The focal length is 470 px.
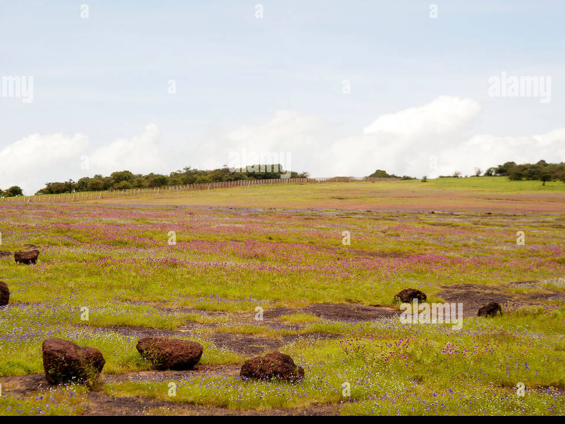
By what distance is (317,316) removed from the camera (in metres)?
22.2

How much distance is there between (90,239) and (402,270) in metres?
24.9

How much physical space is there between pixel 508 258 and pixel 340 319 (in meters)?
24.4

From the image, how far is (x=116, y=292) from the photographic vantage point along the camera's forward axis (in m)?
23.5

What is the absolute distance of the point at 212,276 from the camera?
1116 inches

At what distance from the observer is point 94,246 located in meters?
35.4

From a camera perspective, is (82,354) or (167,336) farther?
(167,336)

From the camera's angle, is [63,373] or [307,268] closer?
[63,373]

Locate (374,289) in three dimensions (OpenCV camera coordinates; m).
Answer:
(5.44, 4.64, 28.34)

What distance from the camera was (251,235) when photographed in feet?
152

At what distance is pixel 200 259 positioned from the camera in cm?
3304

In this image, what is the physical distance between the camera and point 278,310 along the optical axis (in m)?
23.3

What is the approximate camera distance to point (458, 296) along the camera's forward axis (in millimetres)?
28257

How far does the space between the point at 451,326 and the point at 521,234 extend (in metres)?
33.9

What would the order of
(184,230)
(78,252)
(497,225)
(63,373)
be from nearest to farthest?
(63,373) < (78,252) < (184,230) < (497,225)

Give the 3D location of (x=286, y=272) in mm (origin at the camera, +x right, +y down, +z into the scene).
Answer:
(260, 3957, 30798)

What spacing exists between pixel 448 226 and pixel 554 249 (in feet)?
63.9

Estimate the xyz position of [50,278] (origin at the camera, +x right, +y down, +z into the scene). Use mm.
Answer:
(-12486, 3575, 24669)

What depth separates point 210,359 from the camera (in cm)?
1470

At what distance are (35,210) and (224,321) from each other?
174 ft

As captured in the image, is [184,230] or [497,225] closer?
[184,230]

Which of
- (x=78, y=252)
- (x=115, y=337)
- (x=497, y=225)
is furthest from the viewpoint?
(x=497, y=225)

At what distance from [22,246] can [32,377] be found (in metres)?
23.7
